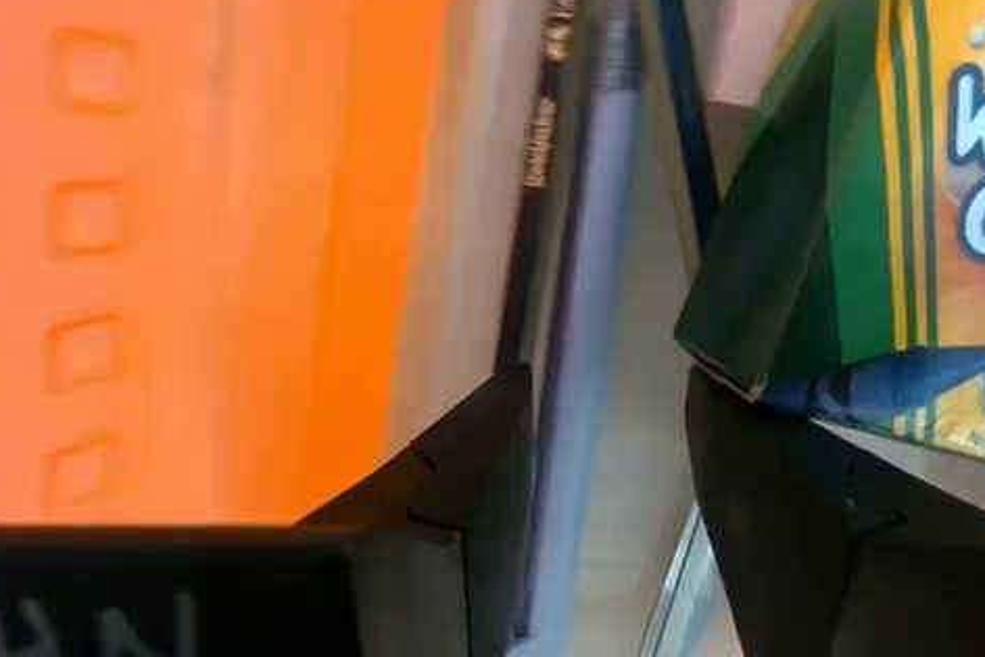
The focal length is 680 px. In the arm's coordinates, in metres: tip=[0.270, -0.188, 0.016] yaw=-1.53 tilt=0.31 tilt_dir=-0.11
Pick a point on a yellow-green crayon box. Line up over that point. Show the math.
Yellow-green crayon box: at (977, 178)
Where the gripper would land: (598, 389)
Offset right in the picture: about 0.037 m
Offset up in the picture: about 0.033 m
Picture right, in the arm's axes = (cos(yaw), sin(yaw)) = (cos(-1.53), sin(-1.53)) = (0.041, -0.999)
Picture up, in the arm's axes = (-sin(yaw), cos(yaw)) = (0.999, 0.041)
Move = offset right * picture right + offset up * picture up = 0.037 * (0.041, -0.999) + 0.033 * (0.999, 0.041) = (0.034, -0.036) m
New position = tip + move = (0.270, -0.188) + (0.034, -0.036) = (0.304, -0.224) m
Distance to move = sqrt(0.034^2 + (-0.036)^2) = 0.050 m
Already lined up (within 0.02 m)? 0.050 >= 0.02, so no
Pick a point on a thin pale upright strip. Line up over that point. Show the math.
Thin pale upright strip: at (591, 324)
Where the gripper would land: (598, 389)
Offset right in the picture: about -0.002 m
Offset up in the picture: about 0.012 m
Picture right, in the arm's axes = (cos(yaw), sin(yaw)) = (cos(-1.53), sin(-1.53)) = (0.041, -0.999)
Picture up, in the arm's axes = (-sin(yaw), cos(yaw)) = (0.999, 0.041)
Move = offset right * picture right + offset up * picture up = -0.002 * (0.041, -0.999) + 0.012 * (0.999, 0.041) = (0.012, 0.002) m
New position = tip + move = (0.270, -0.188) + (0.012, 0.002) = (0.282, -0.186) m
Distance to move = sqrt(0.012^2 + 0.002^2) = 0.012 m
Already lined up (within 0.02 m)? 0.012 < 0.02, so yes
